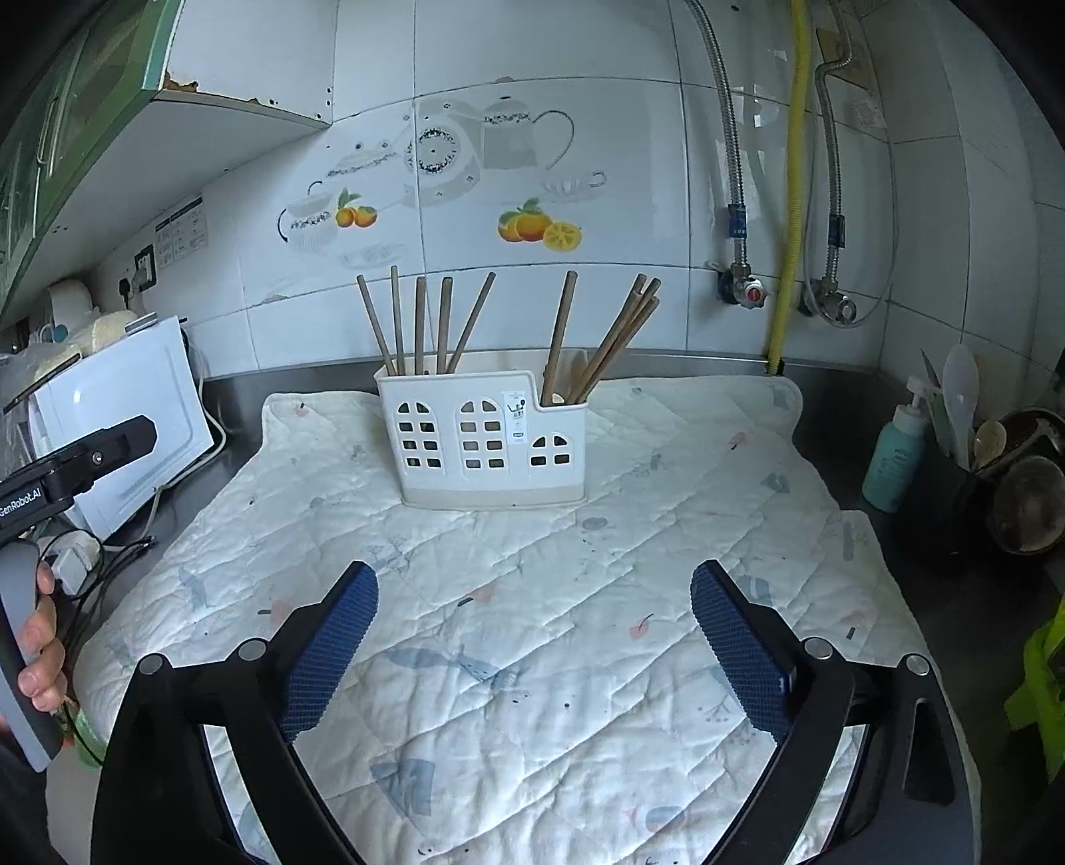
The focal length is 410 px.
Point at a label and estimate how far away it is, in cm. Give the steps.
Position in the image: (516, 400)
Endpoints: (514, 390), (517, 443)
Apparent size = √((517 − 514)² + (443 − 390)²) = 53 px
Real size ≈ 4.9 cm
Depth = focal length × real size ÷ apparent size = 410 × 4.9 ÷ 53 = 37.9 cm
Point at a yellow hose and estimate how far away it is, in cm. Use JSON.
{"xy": [793, 196], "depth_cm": 33.0}
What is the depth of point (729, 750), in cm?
17.5
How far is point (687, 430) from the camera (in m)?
0.50
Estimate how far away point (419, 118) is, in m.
0.37
